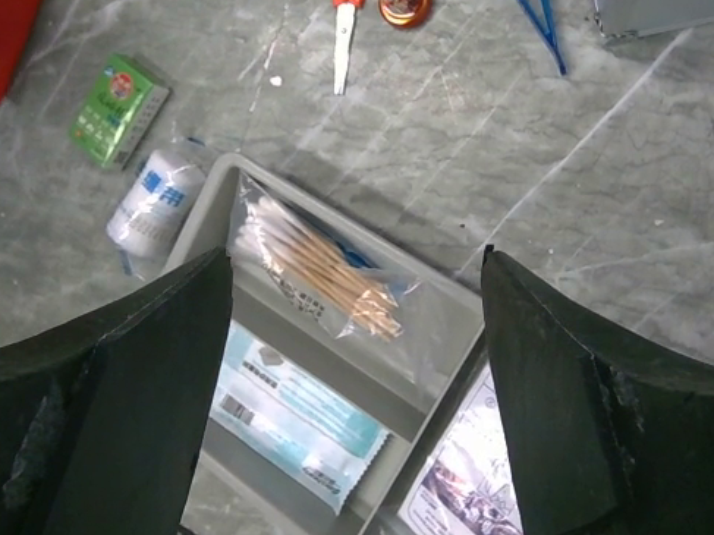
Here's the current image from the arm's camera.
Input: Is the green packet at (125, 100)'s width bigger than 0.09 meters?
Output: no
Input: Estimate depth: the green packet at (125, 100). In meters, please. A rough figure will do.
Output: Approximately 0.32 meters.
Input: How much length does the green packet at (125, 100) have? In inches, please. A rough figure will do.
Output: Somewhere around 2 inches.
